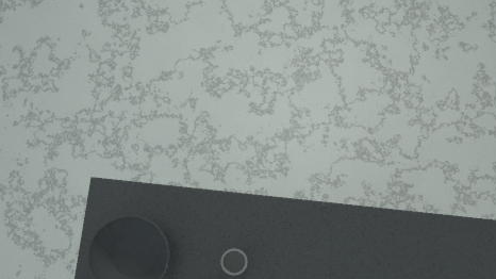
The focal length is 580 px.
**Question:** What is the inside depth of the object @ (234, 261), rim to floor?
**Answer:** ~2.2 centimetres

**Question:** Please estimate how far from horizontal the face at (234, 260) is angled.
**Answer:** ~1°

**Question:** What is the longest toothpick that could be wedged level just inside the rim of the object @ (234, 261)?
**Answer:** ~3.5 centimetres

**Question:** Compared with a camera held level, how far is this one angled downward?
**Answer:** ~75°

